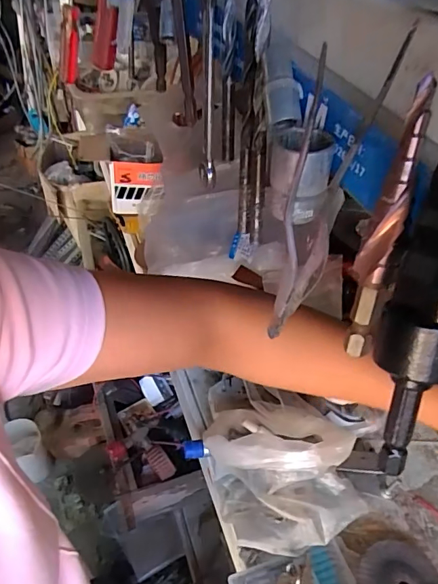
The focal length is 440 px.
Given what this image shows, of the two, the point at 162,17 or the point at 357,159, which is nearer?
the point at 357,159

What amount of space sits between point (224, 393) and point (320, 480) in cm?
13.7

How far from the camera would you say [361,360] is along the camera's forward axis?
344 mm

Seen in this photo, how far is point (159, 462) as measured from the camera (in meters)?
0.760

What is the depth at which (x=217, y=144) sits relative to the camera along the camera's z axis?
39.6 cm

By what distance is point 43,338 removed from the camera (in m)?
0.244

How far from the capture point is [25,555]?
0.782ft

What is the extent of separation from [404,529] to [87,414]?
99.3 cm

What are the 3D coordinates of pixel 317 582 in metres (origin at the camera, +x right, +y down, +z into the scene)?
(0.085, 0.252, 0.376)

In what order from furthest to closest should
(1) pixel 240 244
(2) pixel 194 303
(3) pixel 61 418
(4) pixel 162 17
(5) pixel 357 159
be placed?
1. (3) pixel 61 418
2. (1) pixel 240 244
3. (2) pixel 194 303
4. (4) pixel 162 17
5. (5) pixel 357 159

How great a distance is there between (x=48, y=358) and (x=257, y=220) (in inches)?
5.66

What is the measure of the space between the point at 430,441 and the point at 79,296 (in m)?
0.430

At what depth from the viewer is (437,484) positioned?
1.510ft

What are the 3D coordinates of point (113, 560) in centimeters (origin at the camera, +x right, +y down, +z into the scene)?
(-28.6, 72.8, 115.9)

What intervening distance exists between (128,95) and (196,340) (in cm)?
73.5

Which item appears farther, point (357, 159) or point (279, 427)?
point (279, 427)

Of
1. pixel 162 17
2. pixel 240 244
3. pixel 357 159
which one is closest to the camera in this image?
pixel 357 159

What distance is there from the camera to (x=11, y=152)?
2515 mm

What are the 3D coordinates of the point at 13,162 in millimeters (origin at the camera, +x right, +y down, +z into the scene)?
(-1173, -735, 2531)

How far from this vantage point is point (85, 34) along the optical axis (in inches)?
37.32

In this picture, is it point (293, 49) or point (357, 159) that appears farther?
point (293, 49)

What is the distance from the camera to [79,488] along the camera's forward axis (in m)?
1.282

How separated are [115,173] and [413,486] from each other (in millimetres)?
545
